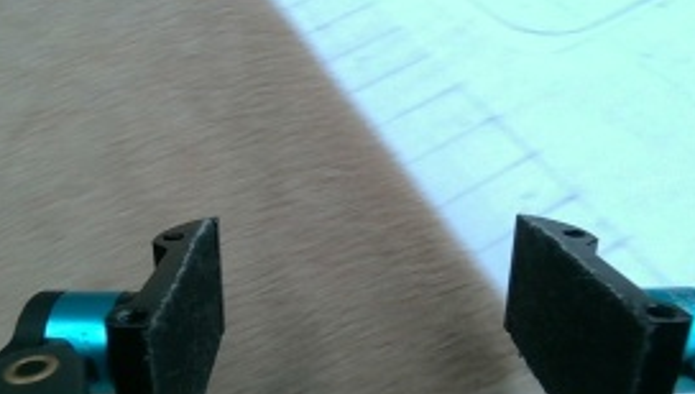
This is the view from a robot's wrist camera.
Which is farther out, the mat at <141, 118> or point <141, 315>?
The mat at <141, 118>.
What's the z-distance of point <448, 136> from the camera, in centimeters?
19.4cm.
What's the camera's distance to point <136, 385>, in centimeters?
6.6cm.
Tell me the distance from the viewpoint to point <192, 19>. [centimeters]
23.3cm.
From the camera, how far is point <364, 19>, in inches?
9.1in.
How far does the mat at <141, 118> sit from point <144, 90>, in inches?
0.6in.
